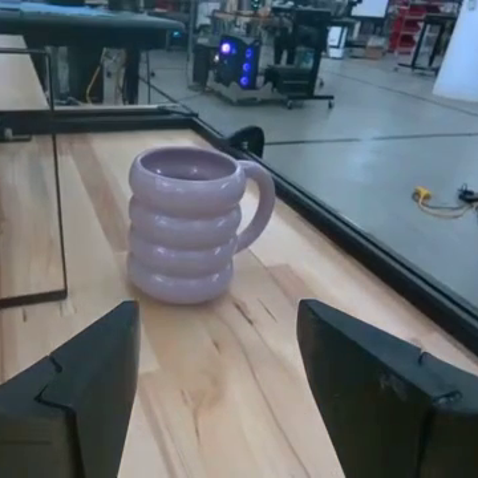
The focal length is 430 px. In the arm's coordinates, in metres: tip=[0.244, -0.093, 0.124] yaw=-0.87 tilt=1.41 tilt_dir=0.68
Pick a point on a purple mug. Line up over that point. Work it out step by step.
Purple mug: at (183, 207)
Going straight down, the gripper lands: below the picture
Offset right in the picture ≈ 0.001 m
Offset up in the picture ≈ 0.181 m
Picture right, in the arm's axes = (cos(yaw), sin(yaw)) = (cos(-0.87), sin(-0.87)) = (0.645, -0.764)
Picture up, in the arm's axes = (-sin(yaw), cos(yaw)) = (0.764, 0.645)
Move = offset right · picture right + offset up · picture up = 0.001 · (0.645, -0.764) + 0.181 · (0.764, 0.645) = (0.139, 0.116) m
Goal = tip + move = (0.244, -0.093) + (0.139, 0.116) = (0.383, 0.023) m
Length of the move = √(0.139² + 0.116²) = 0.181 m
Already lined up (within 0.02 m)? 0.181 ≥ 0.02, so no
